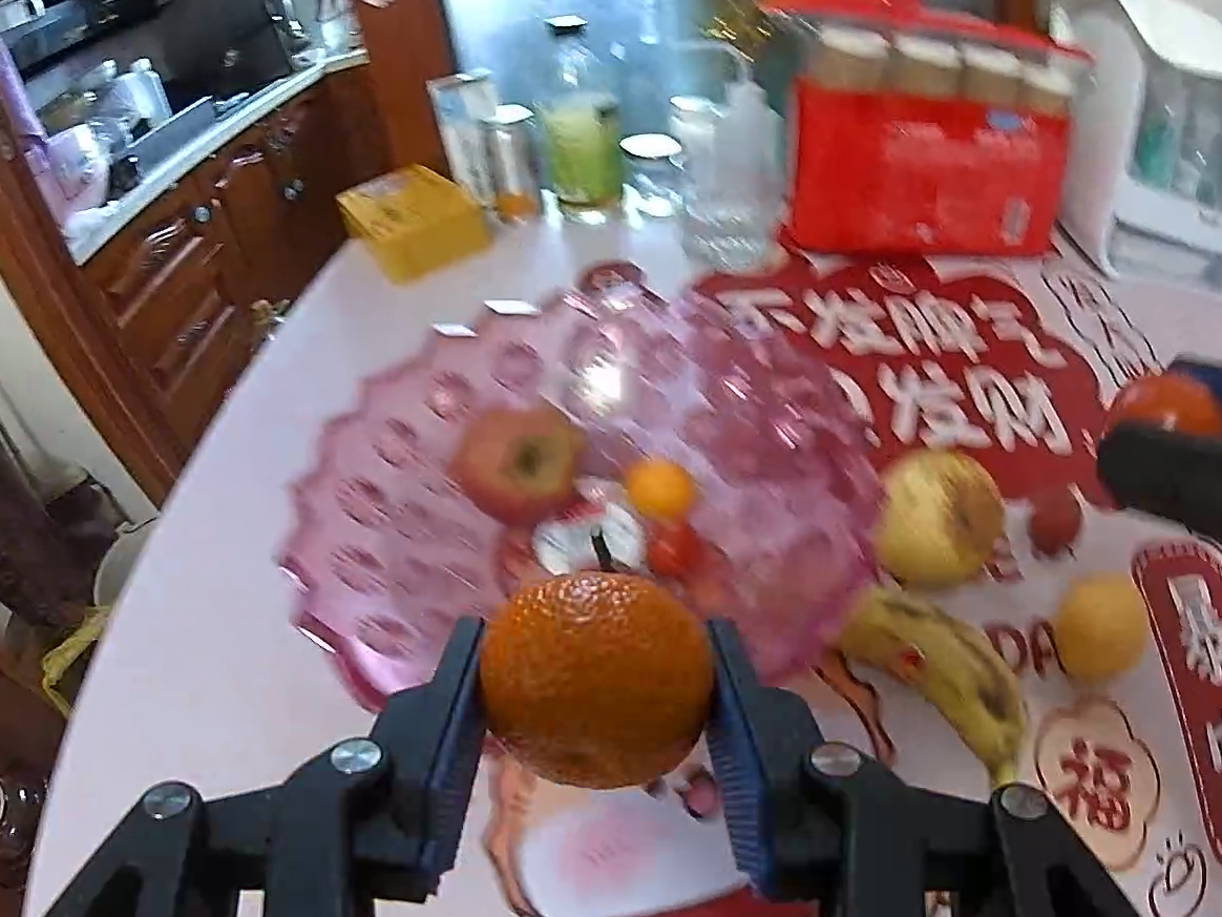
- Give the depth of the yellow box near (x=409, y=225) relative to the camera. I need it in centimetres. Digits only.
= 53.2
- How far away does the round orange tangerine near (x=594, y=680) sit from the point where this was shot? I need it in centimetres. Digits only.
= 9.1
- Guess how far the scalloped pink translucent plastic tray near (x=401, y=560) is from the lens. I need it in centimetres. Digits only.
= 30.8
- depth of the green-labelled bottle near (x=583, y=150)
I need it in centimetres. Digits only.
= 52.6
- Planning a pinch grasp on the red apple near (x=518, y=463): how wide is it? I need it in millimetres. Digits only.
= 63
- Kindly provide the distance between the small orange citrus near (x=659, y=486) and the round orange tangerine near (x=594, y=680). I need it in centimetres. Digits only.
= 23.3
